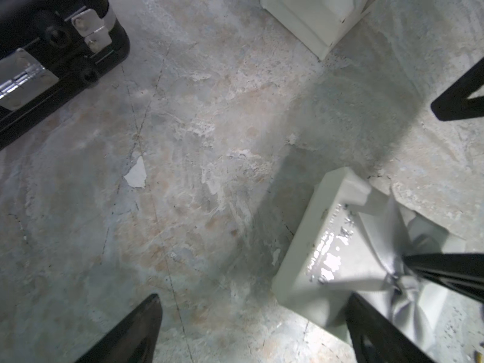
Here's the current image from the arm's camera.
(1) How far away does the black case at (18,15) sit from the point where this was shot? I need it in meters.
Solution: 0.101 meters
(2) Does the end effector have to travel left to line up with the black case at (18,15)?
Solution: yes
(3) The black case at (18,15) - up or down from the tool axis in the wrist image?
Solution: up
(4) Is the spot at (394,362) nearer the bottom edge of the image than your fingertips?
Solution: yes
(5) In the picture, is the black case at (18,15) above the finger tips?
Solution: yes
